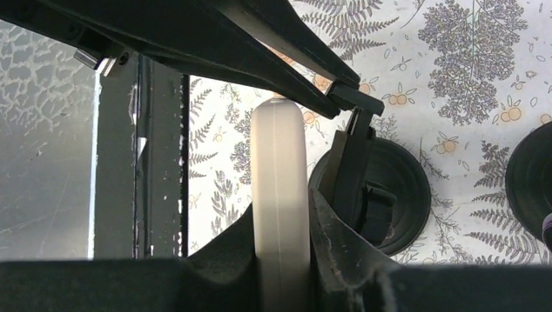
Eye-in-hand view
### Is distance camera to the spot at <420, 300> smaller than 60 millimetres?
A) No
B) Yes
B

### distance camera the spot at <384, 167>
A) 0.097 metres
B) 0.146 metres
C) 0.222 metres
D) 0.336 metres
D

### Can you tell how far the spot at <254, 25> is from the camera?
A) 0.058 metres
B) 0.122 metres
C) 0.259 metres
B

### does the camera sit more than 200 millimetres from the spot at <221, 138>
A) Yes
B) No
A

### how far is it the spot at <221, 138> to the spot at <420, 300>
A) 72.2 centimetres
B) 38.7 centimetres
B

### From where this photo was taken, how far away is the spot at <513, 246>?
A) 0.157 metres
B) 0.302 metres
B

